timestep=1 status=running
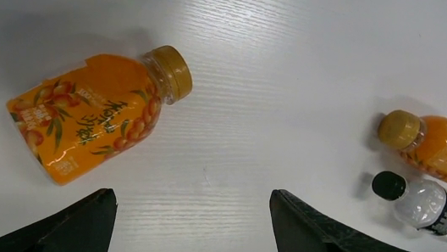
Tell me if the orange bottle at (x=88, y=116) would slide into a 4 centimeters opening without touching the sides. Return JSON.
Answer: {"value": false}
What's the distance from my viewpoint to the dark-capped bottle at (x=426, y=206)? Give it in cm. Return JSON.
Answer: {"value_cm": 35.7}
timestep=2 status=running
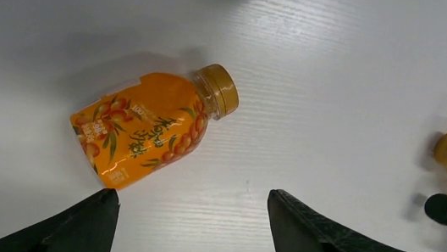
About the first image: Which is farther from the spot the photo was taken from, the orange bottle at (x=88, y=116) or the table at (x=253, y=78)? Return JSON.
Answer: {"value": "table"}
